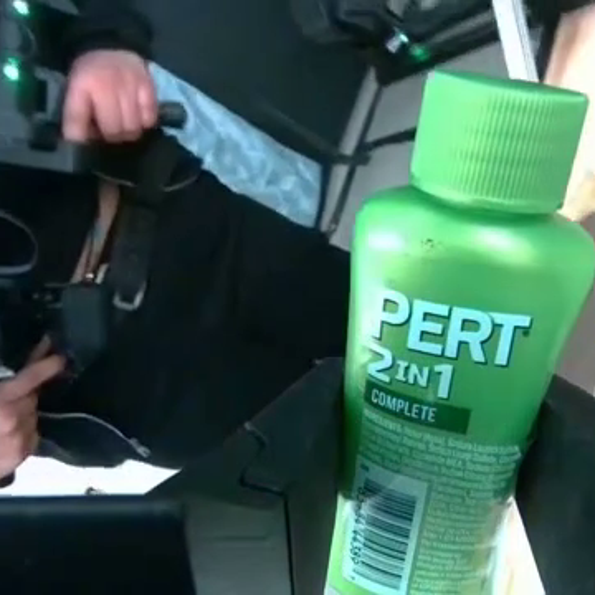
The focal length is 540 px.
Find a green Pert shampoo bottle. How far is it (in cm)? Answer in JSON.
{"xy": [475, 263], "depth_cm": 6.9}
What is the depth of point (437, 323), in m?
0.072
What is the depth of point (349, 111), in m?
2.552
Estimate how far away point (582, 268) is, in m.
0.072
